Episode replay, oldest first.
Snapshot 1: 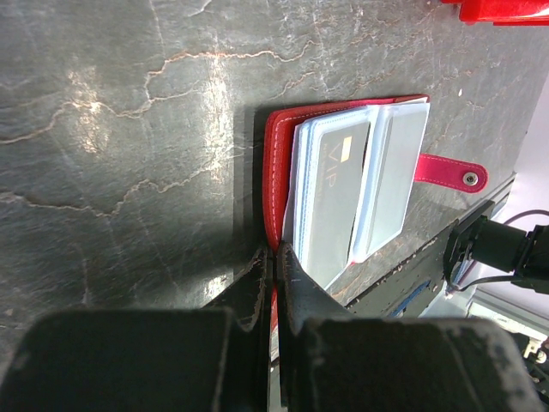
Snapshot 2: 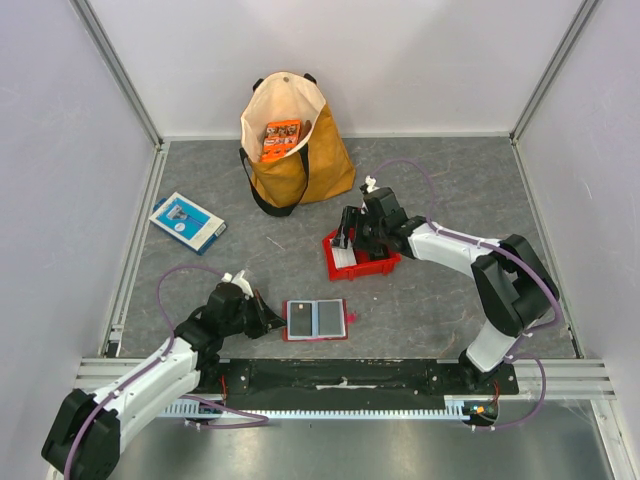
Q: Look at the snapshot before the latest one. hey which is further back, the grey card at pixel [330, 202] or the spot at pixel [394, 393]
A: grey card at pixel [330, 202]
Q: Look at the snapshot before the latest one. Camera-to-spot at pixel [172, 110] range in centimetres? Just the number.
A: 9.9
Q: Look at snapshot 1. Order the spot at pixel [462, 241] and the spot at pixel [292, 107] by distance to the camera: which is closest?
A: spot at pixel [292, 107]
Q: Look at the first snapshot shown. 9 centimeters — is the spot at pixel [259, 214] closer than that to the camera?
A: nope
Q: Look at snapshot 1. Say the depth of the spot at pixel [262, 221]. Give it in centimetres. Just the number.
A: 14.5
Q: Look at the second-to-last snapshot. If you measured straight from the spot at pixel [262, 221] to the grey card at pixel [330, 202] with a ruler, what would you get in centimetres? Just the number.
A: 3.4
